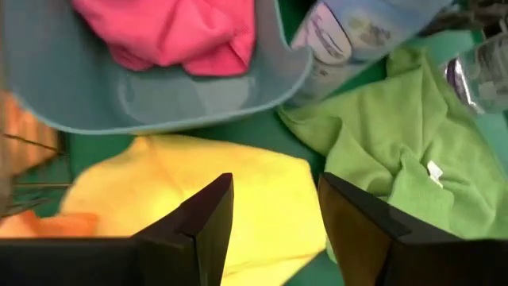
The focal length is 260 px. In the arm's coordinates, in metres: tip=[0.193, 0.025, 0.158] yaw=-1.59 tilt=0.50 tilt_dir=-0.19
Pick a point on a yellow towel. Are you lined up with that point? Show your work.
Yellow towel: at (266, 195)
Going straight down, the gripper lands at: (250, 183)
Offset right in the picture ≈ 0.014 m
Offset up in the picture ≈ -0.011 m
Picture right, in the arm's axes = (cos(yaw), sin(yaw)) = (cos(-1.59), sin(-1.59)) = (-0.019, -1.000)
Picture up, in the arm's axes = (-sin(yaw), cos(yaw)) = (1.000, -0.019)
Move = offset right · picture right + offset up · picture up = 0.014 · (-0.019, -1.000) + (-0.011) · (1.000, -0.019) = (-0.011, -0.014) m
Goal = tip + move = (0.193, 0.025) + (-0.011, -0.014) = (0.182, 0.011) m
Distance to move = √((-0.011)² + (-0.014)²) = 0.018 m
Lined up (within 0.02 m)? 0.018 < 0.02, so yes
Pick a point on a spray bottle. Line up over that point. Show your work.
Spray bottle: at (357, 36)
Going straight down, the gripper lands at: (250, 183)
Offset right in the picture ≈ 0.052 m
Offset up in the picture ≈ 0.086 m
Picture right, in the arm's axes = (cos(yaw), sin(yaw)) = (cos(-1.59), sin(-1.59)) = (-0.019, -1.000)
Picture up, in the arm's axes = (-sin(yaw), cos(yaw)) = (1.000, -0.019)
Move = offset right · picture right + offset up · picture up = 0.052 · (-0.019, -1.000) + 0.086 · (1.000, -0.019) = (0.085, -0.054) m
Goal = tip + move = (0.193, 0.025) + (0.085, -0.054) = (0.278, -0.029) m
Distance to move = √(0.085² + (-0.054)²) = 0.101 m
Already lined up (within 0.02 m)? 0.101 ≥ 0.02, so no
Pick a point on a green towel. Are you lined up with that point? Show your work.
Green towel: at (397, 151)
Going straight down, the gripper lands at: (250, 183)
Offset right in the picture ≈ 0.170 m
Offset up in the picture ≈ 0.035 m
Picture right, in the arm's axes = (cos(yaw), sin(yaw)) = (cos(-1.59), sin(-1.59)) = (-0.019, -1.000)
Picture up, in the arm's axes = (-sin(yaw), cos(yaw)) = (1.000, -0.019)
Move = offset right · picture right + offset up · picture up = 0.170 · (-0.019, -1.000) + 0.035 · (1.000, -0.019) = (0.032, -0.171) m
Goal = tip + move = (0.193, 0.025) + (0.032, -0.171) = (0.225, -0.146) m
Distance to move = √(0.032² + (-0.171)²) = 0.174 m
Lined up (within 0.02 m)? 0.174 ≥ 0.02, so no
